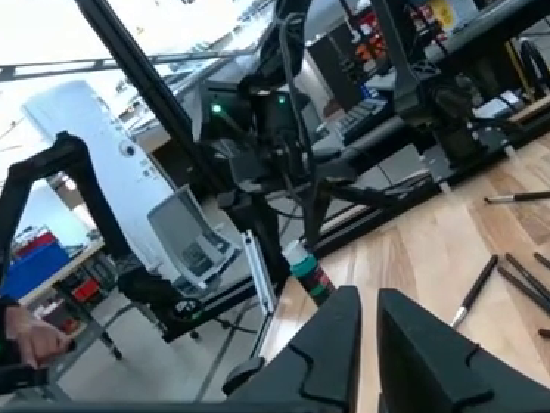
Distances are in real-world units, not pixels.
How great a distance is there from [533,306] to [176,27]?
5155 millimetres

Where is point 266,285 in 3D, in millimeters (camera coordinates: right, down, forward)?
(-12, 127, 771)

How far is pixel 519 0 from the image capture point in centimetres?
104.3

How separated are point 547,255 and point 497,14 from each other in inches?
34.50

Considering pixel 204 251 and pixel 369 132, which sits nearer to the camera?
pixel 369 132

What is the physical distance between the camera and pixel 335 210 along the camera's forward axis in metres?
0.966

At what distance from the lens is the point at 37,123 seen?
366.7cm

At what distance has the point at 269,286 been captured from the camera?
77.3cm

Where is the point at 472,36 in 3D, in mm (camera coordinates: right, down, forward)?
(451, -389, 1067)

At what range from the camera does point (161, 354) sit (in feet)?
12.462

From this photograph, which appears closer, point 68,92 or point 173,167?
point 68,92

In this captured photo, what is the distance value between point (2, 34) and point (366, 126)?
3615 mm

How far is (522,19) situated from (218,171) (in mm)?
782

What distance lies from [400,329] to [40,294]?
3.771 m

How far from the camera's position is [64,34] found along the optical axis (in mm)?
3880

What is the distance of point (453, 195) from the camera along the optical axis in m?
0.695

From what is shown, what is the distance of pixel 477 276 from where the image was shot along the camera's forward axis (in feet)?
1.521

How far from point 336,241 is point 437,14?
91.1cm

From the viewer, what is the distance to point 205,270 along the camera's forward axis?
346.0 cm

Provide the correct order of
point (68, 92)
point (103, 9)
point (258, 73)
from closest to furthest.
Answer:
1. point (258, 73)
2. point (103, 9)
3. point (68, 92)

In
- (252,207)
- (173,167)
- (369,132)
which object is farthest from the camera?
(173,167)

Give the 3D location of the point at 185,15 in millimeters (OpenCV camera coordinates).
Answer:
(-887, -1917, 5012)

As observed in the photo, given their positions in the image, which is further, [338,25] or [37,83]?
[338,25]
